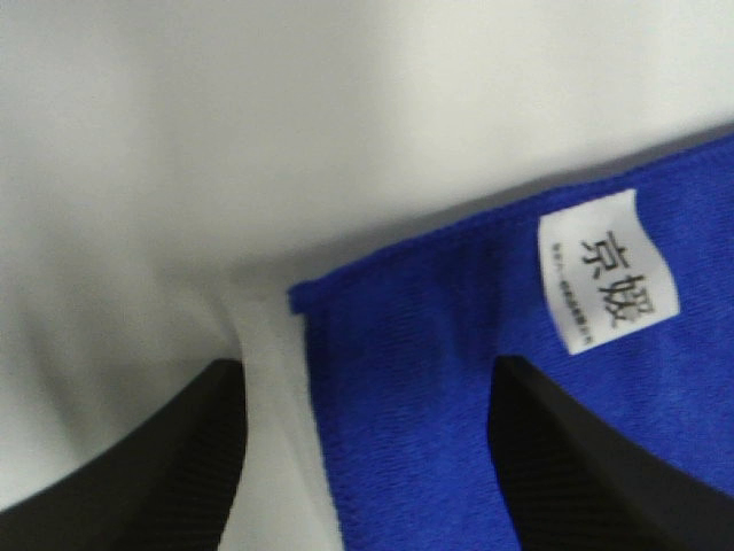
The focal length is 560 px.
How far is the tag seen at <608, 281> from me, looking through this camera? Answer in cm. Answer: Approx. 13.1 centimeters.
Let's figure out how wide the tag seen at <608, 281> is. Answer in cm. Answer: Approx. 2.7 centimeters.
